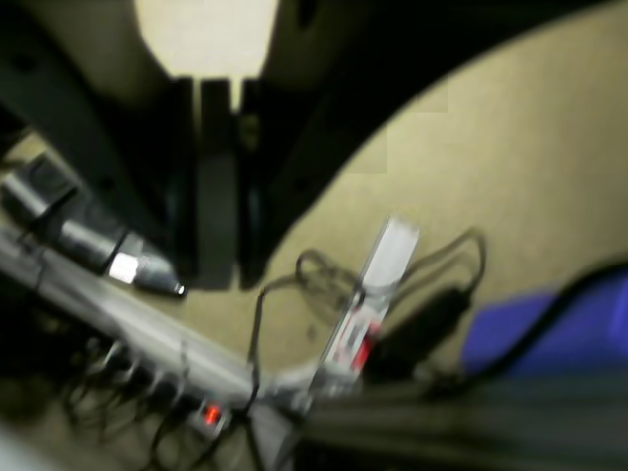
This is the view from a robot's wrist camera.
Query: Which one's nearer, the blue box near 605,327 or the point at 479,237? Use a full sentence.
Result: In this photo, of the blue box near 605,327 and the point at 479,237, the one closer to the camera is the blue box near 605,327.
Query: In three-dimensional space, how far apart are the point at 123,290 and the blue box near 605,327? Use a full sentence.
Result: A straight line from the point at 123,290 to the blue box near 605,327 would be 0.726 m long.
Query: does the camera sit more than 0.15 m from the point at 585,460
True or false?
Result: true
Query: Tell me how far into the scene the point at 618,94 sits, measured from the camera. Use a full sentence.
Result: The range from the camera to the point at 618,94 is 1.209 m.
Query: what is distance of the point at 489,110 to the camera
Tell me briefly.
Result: The camera depth at the point at 489,110 is 1.126 m.
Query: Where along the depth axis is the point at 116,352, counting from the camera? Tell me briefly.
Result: The camera depth at the point at 116,352 is 0.802 m.
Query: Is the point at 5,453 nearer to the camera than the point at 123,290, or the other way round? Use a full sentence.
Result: When the point at 123,290 and the point at 5,453 are compared by distance to the camera, the closer is the point at 5,453.
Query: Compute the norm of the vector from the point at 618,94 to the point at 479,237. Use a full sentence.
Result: A string stretched from the point at 618,94 to the point at 479,237 would measure 0.466 m.
